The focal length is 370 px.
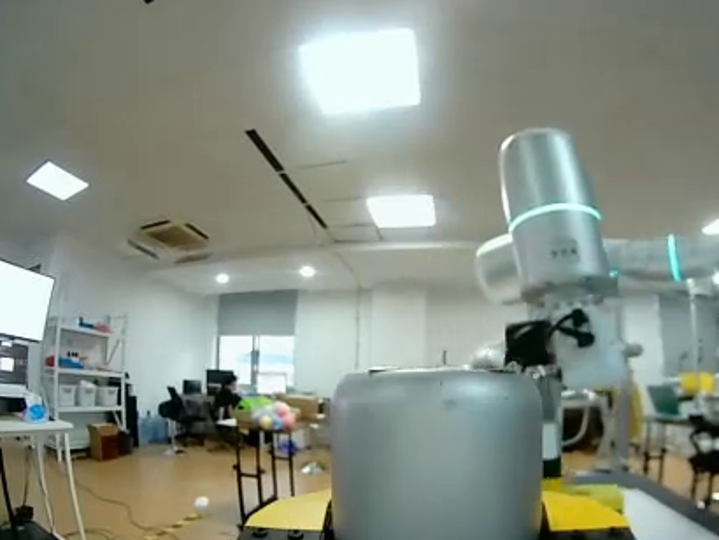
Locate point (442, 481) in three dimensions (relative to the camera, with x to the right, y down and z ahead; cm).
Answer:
(1.5, 4.0, 6.1)

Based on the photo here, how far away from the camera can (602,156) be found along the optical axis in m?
2.305

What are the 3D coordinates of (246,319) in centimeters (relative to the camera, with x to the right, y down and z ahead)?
(-178.6, 71.2, 560.3)

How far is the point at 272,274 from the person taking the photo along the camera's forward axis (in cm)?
510.3

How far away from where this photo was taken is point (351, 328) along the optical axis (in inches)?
206.21

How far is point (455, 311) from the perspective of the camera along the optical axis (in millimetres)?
5007

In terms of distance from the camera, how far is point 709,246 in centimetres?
50.6

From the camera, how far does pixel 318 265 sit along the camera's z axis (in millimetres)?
4883

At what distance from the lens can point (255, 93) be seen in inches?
81.33

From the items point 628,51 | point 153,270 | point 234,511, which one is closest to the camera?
point 628,51

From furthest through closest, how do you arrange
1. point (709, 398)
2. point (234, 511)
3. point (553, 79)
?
point (709, 398)
point (234, 511)
point (553, 79)

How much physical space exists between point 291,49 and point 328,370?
4.211 metres

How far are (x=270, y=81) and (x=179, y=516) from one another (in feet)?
9.427

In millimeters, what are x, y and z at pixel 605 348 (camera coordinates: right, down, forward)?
(209, 62, 262)

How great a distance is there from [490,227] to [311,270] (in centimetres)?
242.2

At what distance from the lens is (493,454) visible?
0.205 feet

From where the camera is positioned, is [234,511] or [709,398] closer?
[234,511]

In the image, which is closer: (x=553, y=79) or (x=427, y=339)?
(x=553, y=79)

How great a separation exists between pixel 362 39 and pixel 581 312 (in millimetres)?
1826

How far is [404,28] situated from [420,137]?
3.158 feet

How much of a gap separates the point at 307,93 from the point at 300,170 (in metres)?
0.892

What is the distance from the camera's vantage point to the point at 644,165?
2.227m

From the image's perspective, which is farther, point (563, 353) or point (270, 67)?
point (270, 67)
